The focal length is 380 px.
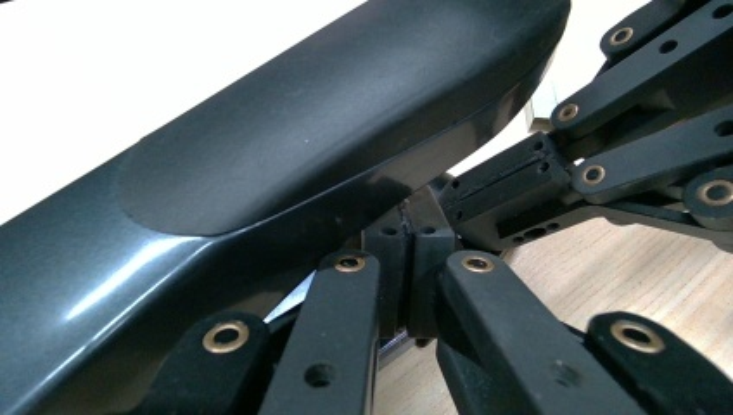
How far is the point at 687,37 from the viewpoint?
0.083m

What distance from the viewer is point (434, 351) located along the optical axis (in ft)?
0.410

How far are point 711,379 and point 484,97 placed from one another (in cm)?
4.9

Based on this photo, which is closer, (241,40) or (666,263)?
(666,263)

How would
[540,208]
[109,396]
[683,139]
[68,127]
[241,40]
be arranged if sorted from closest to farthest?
[109,396], [683,139], [540,208], [68,127], [241,40]

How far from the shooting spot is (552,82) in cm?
21.2

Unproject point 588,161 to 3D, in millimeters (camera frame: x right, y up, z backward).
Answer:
(54, 11, -90)

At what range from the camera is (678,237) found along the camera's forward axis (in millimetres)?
147

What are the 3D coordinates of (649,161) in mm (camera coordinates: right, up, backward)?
(60, 10, -79)

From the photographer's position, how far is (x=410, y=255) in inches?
2.59

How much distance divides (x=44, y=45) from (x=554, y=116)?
33.9 centimetres

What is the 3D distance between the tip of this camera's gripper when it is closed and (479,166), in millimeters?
29

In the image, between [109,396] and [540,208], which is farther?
[540,208]

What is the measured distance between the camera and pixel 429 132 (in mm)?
63

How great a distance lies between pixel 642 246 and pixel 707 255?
23 millimetres

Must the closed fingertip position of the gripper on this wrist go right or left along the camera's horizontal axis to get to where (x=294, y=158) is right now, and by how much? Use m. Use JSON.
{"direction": "left", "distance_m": 0.020}

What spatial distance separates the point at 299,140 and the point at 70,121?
224 millimetres

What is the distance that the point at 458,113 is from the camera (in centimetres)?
6.5

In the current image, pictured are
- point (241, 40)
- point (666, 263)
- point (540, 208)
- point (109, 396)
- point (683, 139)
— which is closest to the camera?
point (109, 396)

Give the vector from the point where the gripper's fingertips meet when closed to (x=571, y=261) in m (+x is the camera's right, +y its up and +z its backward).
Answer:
(0.068, -0.019, -0.031)

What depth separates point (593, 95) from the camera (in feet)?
0.318

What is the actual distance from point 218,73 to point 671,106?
22.8 cm

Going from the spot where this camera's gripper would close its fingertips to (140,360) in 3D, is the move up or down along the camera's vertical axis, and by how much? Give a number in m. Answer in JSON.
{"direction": "down", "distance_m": 0.018}

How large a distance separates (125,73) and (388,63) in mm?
245

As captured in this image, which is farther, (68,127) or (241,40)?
(241,40)

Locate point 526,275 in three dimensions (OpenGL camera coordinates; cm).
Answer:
(6.0, -2.5, -14.0)

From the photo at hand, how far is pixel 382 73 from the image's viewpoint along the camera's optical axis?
2.43 inches
